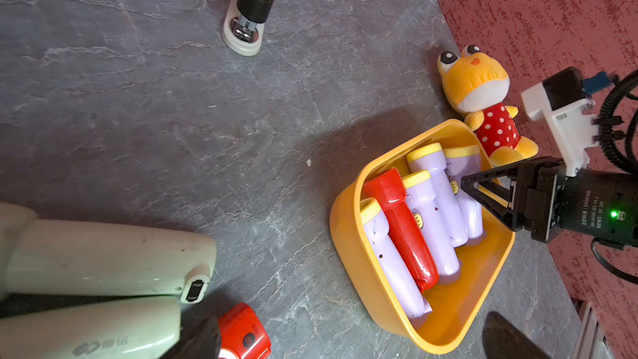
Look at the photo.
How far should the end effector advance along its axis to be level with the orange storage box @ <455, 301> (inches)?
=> 5.0 in
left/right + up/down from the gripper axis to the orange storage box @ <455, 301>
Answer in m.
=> 0.107 m right and 0.141 m down
